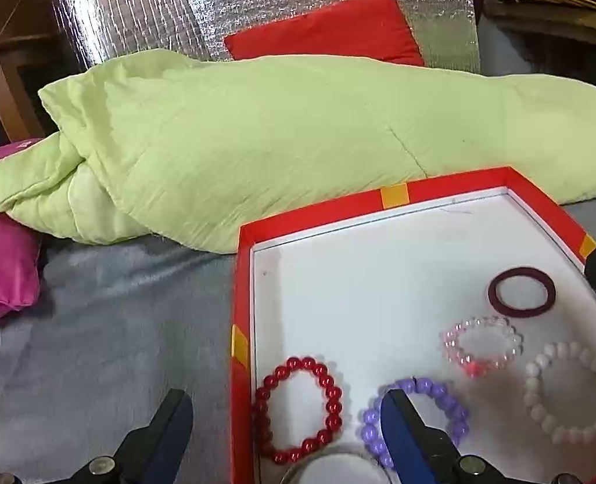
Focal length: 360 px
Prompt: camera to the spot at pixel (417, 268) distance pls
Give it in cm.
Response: 25.8 centimetres

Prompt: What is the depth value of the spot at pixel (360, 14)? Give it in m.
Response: 0.691 metres

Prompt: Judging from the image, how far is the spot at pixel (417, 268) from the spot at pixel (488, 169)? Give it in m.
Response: 0.136 metres

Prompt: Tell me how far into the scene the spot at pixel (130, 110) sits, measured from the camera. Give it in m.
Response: 0.304 metres

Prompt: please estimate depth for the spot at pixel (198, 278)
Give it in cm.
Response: 33.1 centimetres

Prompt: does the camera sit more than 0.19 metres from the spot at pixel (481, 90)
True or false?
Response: true

